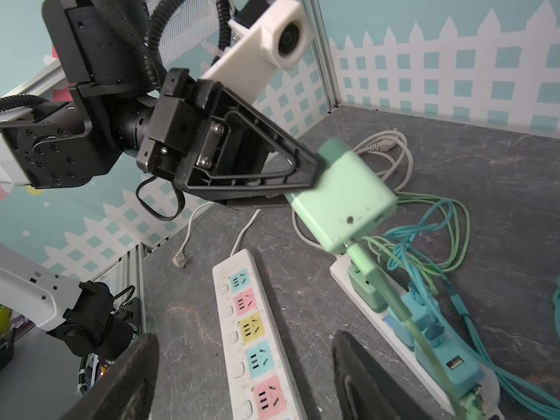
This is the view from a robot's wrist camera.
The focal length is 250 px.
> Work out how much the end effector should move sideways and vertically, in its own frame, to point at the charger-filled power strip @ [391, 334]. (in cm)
16.2 cm to the right; 14.7 cm down
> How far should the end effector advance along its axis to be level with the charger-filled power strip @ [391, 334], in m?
0.119 m
